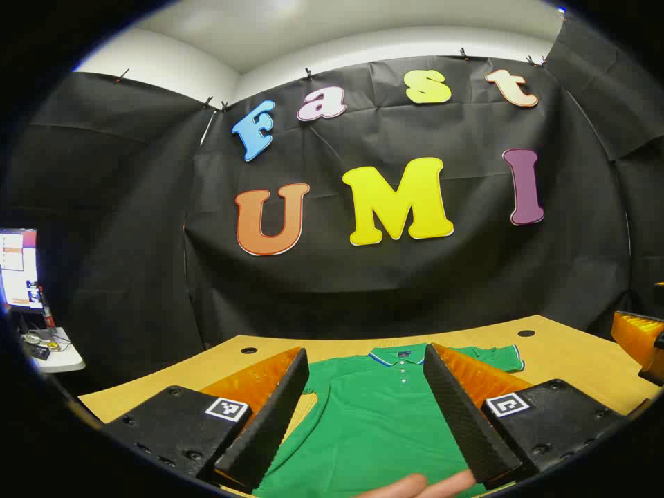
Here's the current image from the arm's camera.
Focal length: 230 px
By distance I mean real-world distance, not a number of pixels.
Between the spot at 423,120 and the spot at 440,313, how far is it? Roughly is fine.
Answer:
It's about 31 inches.
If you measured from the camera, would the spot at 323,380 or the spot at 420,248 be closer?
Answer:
I'd say the spot at 323,380.
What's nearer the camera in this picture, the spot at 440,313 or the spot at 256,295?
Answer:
the spot at 440,313
